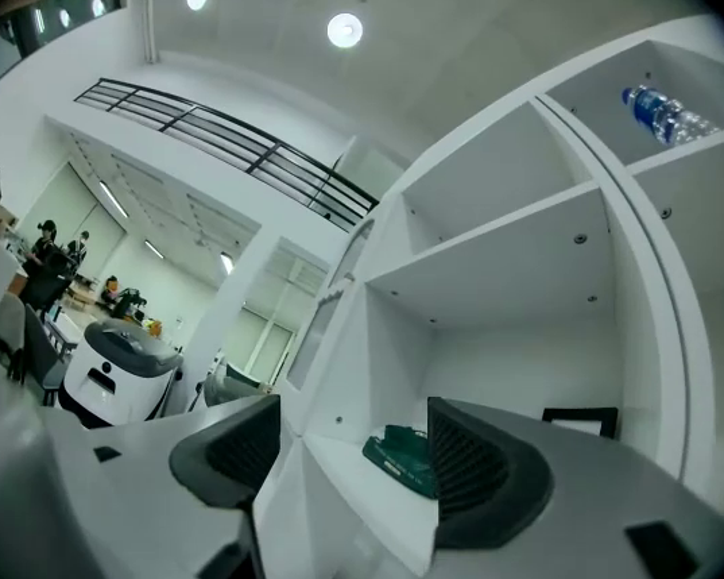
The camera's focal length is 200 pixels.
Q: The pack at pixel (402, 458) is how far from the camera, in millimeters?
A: roughly 228mm
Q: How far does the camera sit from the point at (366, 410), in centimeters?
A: roughly 36.1cm
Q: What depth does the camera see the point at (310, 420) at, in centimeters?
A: roughly 30.3cm
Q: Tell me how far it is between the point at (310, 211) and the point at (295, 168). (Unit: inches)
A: roughly 32.2in
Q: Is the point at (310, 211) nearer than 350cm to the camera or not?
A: yes
